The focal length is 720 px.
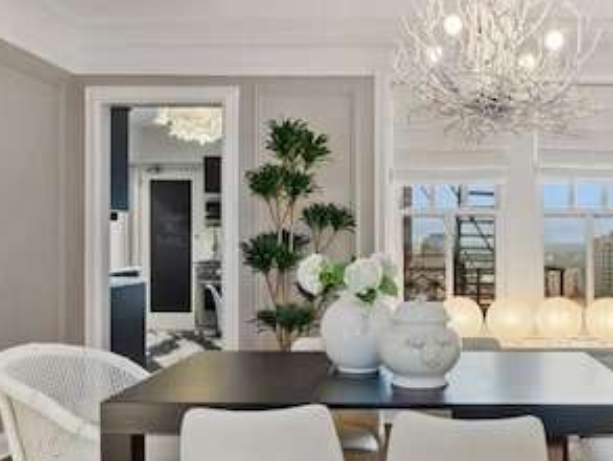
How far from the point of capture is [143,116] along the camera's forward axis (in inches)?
367

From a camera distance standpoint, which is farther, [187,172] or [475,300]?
[187,172]

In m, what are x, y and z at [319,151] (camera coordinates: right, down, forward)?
(0.10, -0.50, 4.70)

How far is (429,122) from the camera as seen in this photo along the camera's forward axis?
4.89 metres

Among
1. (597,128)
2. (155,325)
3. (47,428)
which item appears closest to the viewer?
(47,428)

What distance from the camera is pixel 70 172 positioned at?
5.21m

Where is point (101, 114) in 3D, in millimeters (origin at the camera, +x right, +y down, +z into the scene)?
(-1357, -792, 5297)

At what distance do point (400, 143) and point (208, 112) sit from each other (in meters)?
2.66

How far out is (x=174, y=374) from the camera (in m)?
2.57

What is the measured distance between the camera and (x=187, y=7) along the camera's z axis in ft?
15.4

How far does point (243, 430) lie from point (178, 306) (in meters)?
8.31

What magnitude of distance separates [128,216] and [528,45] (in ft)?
22.1

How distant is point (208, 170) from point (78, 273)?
426 centimetres

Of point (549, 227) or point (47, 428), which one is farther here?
point (549, 227)

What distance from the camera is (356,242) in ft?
16.4

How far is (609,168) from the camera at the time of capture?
15.4ft

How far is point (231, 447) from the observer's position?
1878mm

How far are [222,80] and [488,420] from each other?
3.80 m

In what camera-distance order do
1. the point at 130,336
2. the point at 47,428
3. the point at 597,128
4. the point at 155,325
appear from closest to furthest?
the point at 47,428
the point at 597,128
the point at 130,336
the point at 155,325

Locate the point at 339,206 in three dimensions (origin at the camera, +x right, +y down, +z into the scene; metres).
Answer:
(0.24, -0.16, 4.99)

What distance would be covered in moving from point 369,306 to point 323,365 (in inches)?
14.2

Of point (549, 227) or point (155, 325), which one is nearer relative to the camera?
point (549, 227)

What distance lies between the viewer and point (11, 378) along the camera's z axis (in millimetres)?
2498
